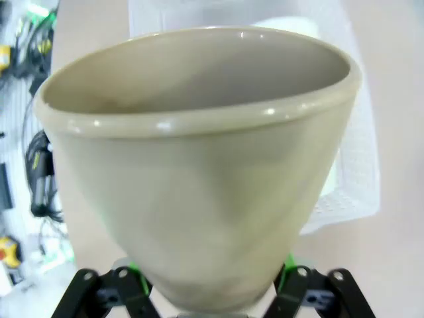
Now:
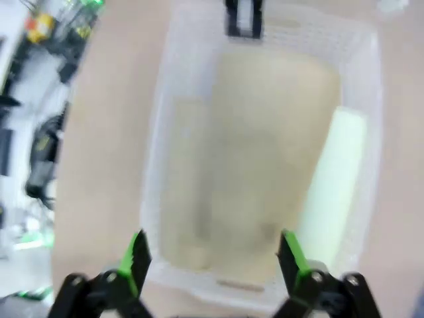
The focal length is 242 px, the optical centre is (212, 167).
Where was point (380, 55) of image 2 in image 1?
out of view
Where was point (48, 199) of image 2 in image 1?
[56, 213]
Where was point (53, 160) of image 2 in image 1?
[51, 173]
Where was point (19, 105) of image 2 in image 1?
[4, 136]
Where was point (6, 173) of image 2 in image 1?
[11, 205]
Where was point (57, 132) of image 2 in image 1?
[46, 144]
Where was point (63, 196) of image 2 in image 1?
[67, 197]
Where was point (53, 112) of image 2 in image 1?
[35, 129]
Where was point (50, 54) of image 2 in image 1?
[19, 80]
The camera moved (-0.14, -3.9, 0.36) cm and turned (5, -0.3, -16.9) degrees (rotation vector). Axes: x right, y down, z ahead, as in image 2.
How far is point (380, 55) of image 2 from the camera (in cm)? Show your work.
In image 1: out of view, so can't triangulate
Depth ≈ 24.7 cm
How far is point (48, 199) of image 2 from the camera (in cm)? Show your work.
In image 1: (56, 213)
Lens distortion: too large to triangulate
Depth ≈ 51.7 cm
